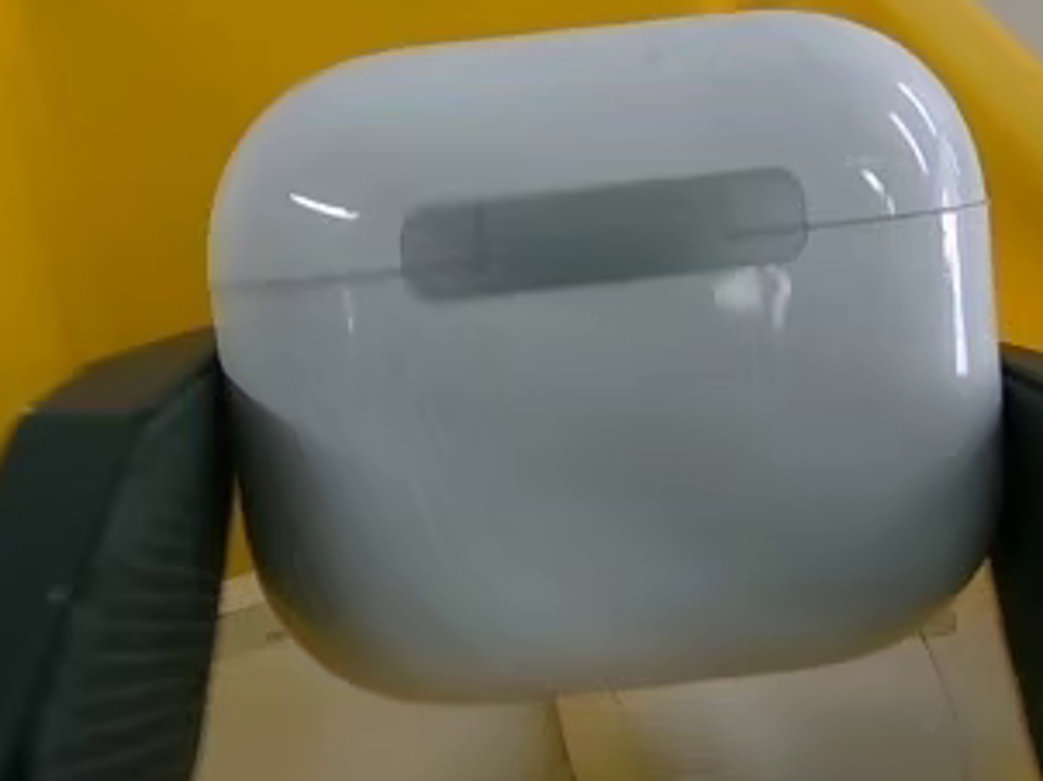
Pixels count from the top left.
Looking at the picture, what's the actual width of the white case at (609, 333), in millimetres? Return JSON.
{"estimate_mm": 50}
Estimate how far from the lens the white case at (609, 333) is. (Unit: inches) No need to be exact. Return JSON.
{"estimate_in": 3}
